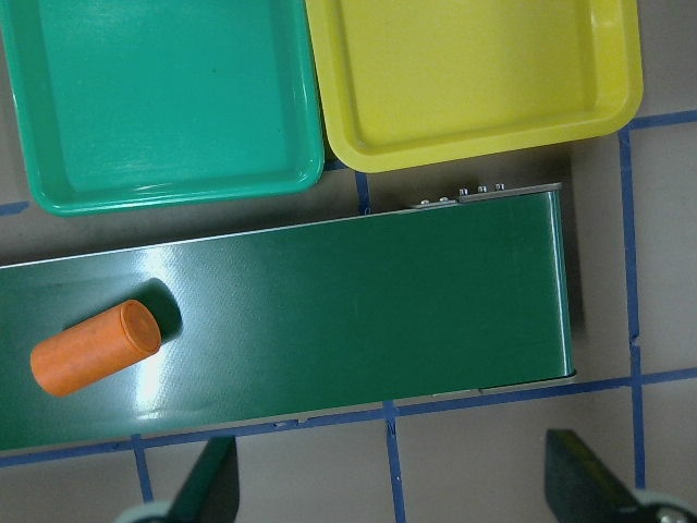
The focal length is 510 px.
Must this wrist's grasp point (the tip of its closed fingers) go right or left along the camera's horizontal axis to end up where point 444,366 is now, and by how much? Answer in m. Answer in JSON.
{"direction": "right", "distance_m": 0.063}

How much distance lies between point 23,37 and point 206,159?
0.580 feet

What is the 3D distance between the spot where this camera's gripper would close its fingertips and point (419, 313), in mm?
243

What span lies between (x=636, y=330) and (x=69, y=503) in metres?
0.570

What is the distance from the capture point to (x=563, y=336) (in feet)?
1.318

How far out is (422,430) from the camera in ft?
1.584

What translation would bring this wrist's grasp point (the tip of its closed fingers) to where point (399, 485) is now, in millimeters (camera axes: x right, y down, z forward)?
(35, 159, 330)

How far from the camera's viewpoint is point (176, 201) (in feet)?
1.401

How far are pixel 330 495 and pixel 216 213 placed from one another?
29.1 cm

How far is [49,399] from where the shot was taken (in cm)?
41.1

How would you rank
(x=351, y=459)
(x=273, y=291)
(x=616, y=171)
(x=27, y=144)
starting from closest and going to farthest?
1. (x=273, y=291)
2. (x=27, y=144)
3. (x=616, y=171)
4. (x=351, y=459)

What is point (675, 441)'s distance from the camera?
1.601 ft

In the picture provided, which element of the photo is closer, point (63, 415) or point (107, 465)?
point (63, 415)

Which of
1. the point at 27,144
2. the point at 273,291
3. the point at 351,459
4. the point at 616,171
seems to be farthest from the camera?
the point at 351,459

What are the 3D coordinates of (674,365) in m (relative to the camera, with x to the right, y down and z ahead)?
(0.306, 0.098, 0.477)

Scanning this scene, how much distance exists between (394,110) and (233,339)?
0.777 feet

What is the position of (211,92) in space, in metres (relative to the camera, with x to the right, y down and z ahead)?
(-0.120, -0.147, 0.439)

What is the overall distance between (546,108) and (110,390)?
1.432 feet

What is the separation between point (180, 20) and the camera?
43.1 cm

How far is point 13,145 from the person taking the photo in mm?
445

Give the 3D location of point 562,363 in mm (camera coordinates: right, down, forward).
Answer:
(169, 81, 404)

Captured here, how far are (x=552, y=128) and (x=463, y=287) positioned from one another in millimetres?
154

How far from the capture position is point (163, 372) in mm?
407

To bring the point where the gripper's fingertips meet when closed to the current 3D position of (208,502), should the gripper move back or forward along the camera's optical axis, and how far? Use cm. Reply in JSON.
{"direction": "back", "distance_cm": 4.4}

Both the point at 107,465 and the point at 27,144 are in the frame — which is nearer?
the point at 27,144

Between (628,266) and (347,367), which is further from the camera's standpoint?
(628,266)

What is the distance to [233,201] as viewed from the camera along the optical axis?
453 mm
